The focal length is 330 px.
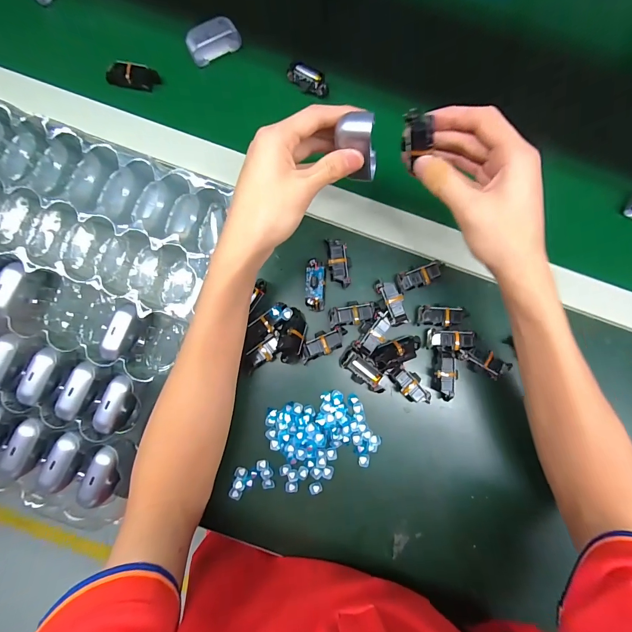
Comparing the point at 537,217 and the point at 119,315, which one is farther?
the point at 119,315

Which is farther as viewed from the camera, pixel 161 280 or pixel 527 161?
pixel 161 280

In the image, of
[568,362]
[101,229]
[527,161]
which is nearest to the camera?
[527,161]

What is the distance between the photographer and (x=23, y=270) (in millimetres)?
349

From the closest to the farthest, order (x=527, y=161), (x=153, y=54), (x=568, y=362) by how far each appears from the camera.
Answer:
(x=527, y=161), (x=568, y=362), (x=153, y=54)

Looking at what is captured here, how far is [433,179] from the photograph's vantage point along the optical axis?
25.4cm

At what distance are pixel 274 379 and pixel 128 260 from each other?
0.678 feet

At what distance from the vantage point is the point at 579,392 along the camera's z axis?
0.860 ft

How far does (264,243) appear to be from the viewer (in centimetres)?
25.3

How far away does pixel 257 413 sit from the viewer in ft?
1.15

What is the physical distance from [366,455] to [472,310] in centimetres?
19.4

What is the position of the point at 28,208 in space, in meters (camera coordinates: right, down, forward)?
(-0.317, -0.119, 0.374)

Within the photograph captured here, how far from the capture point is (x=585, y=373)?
26.7cm

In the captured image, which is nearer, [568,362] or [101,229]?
[568,362]

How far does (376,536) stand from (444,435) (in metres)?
0.13

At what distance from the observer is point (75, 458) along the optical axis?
1.068 feet

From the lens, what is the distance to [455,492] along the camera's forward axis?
13.55 inches

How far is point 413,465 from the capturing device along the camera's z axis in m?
0.35

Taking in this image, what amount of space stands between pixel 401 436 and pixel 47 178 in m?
0.48

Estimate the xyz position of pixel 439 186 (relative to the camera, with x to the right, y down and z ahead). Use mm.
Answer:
(95, -99, 253)

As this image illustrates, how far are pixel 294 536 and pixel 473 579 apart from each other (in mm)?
185

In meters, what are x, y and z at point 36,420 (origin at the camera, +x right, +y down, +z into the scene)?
(-0.266, 0.101, 0.322)

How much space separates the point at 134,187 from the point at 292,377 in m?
0.27
